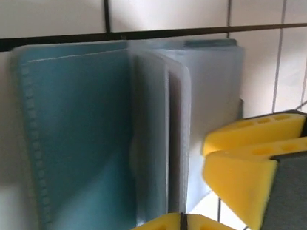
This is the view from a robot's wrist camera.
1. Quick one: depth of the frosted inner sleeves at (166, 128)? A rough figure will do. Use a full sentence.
The picture puts the frosted inner sleeves at (166, 128) at a depth of 5 inches.
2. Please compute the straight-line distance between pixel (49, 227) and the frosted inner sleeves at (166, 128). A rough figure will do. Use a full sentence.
A straight line from pixel (49, 227) to the frosted inner sleeves at (166, 128) would be 2 inches long.
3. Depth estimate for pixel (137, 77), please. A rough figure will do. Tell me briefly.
Pixel (137, 77) lies at roughly 5 inches from the camera.
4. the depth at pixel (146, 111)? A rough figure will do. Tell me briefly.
The camera is separated from pixel (146, 111) by 5 inches.
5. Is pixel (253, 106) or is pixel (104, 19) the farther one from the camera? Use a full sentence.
From the camera's viewpoint, the farther of pixel (253, 106) and pixel (104, 19) is pixel (253, 106).
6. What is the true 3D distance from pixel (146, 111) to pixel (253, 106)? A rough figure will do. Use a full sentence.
The vector from pixel (146, 111) to pixel (253, 106) has a length of 6 inches.
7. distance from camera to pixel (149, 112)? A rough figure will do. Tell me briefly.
Pixel (149, 112) is at a depth of 5 inches.
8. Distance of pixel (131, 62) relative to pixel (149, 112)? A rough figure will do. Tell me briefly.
The estimated distance from pixel (131, 62) to pixel (149, 112) is 1 inch.
